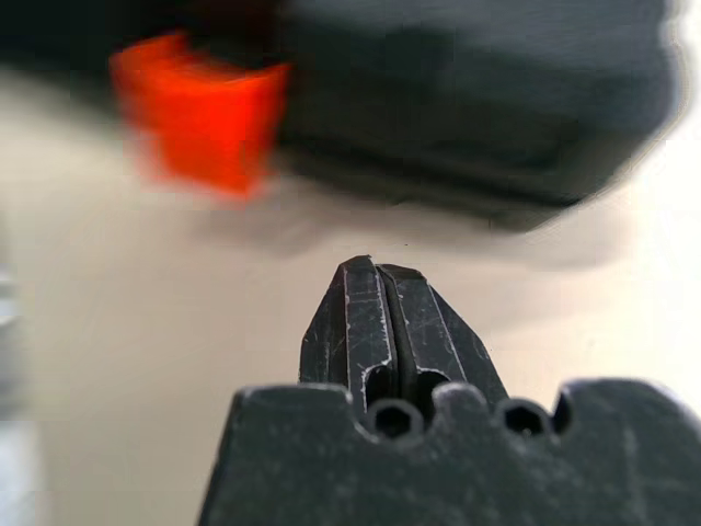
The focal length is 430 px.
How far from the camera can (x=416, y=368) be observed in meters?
0.062

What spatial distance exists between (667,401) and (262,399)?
48 mm

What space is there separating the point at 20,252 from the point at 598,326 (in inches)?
7.25

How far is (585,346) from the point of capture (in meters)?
0.139

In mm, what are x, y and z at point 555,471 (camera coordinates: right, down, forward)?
(21, 22, 44)

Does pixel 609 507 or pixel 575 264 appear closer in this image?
pixel 609 507

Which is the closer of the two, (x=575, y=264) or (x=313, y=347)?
(x=313, y=347)

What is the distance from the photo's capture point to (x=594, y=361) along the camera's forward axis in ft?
0.452

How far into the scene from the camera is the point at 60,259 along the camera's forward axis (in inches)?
5.26

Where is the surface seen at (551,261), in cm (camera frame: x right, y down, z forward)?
(7.0, 0.0, 14.7)

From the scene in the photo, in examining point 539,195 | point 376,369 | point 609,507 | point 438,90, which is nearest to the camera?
point 609,507

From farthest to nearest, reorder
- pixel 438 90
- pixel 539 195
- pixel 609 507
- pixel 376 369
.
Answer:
pixel 539 195 > pixel 438 90 > pixel 376 369 > pixel 609 507

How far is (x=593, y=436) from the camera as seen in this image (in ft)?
0.155

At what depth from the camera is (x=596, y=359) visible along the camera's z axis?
5.43 inches

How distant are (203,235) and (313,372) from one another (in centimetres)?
8.5

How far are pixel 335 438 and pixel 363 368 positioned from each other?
0.047ft

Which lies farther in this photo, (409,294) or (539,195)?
(539,195)

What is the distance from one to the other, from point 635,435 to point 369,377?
0.032 metres

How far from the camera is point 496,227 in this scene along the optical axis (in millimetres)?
149

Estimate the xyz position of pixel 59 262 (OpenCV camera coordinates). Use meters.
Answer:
(-0.088, 0.001, 0.133)

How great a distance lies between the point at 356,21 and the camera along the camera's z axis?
0.325 ft

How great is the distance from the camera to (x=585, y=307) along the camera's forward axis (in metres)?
0.143

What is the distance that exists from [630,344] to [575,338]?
0.063ft
